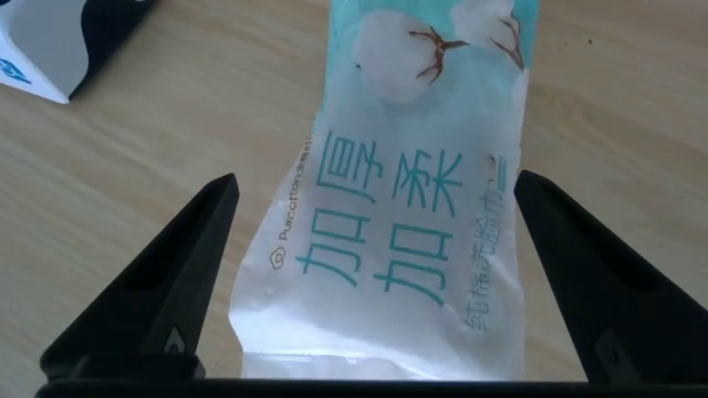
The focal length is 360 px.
Point (451, 85) sits 14.0 cm from the camera.
A string stretched from point (281, 125) to point (295, 35) would measure 6.1 cm.
The camera sees point (295, 35) at a depth of 21.1 cm.
Of point (419, 87) and point (281, 125), the one in front from the camera's view is point (419, 87).
